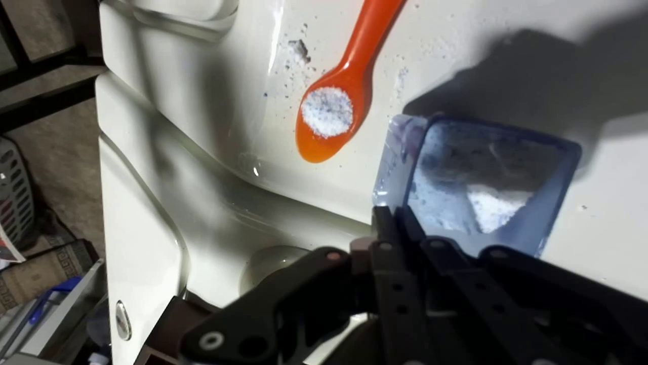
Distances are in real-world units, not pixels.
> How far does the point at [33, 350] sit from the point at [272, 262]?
Around 181.6 centimetres
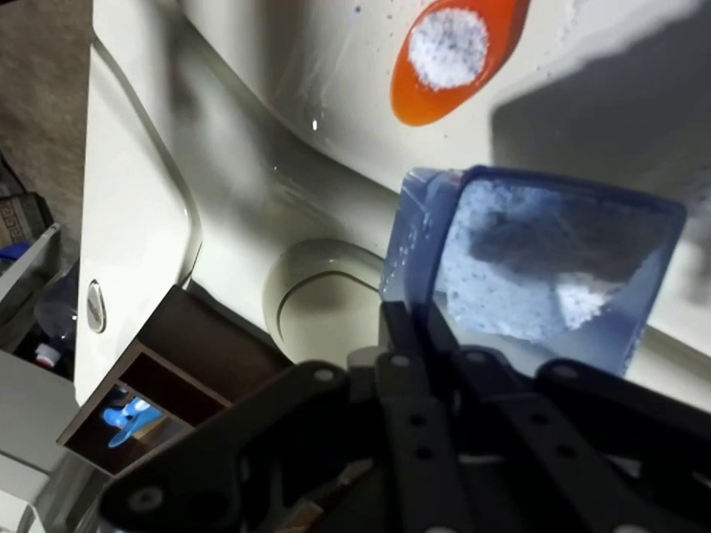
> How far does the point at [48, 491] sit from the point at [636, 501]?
Around 186.9 centimetres
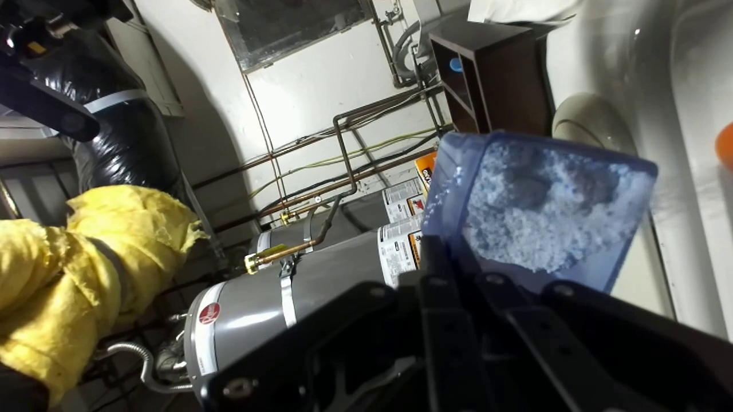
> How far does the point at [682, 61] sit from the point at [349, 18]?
Around 273.8 centimetres
